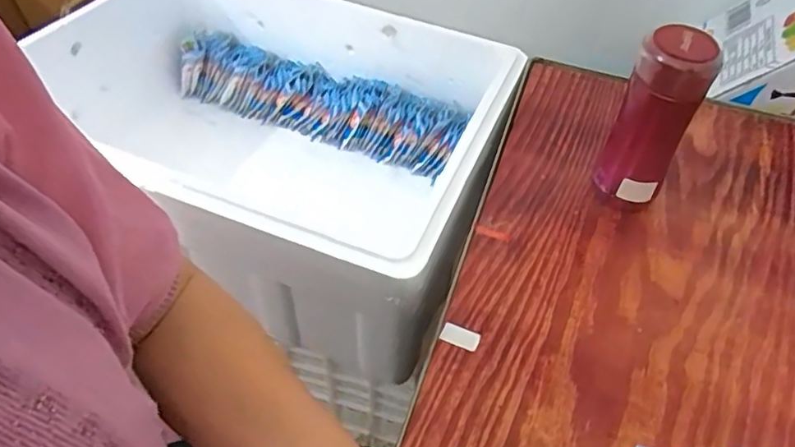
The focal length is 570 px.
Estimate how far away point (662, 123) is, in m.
0.518
